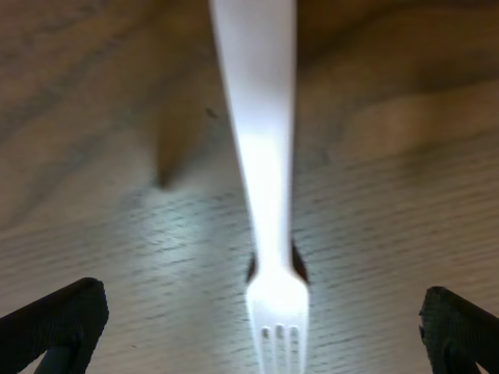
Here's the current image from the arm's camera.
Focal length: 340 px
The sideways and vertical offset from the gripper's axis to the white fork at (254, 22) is 0.2 centimetres left and 7.4 centimetres up.
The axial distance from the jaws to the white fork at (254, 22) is 3.2 centimetres.
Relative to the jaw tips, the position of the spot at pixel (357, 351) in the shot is lower.
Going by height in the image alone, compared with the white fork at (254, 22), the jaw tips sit lower.
